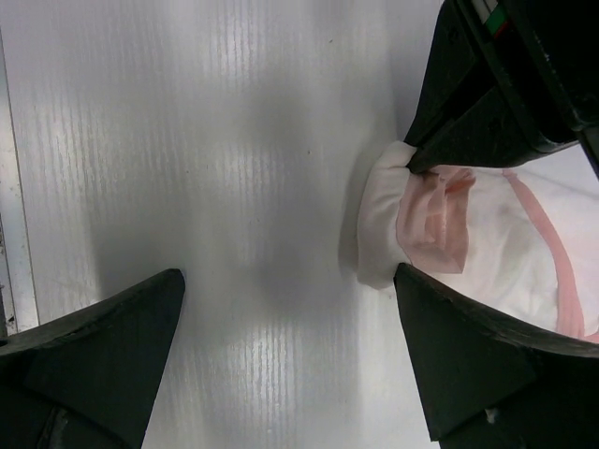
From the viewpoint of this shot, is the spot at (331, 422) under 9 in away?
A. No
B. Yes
B
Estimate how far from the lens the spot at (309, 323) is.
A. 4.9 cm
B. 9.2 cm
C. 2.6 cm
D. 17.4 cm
D
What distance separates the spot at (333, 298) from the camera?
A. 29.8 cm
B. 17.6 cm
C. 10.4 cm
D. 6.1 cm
B
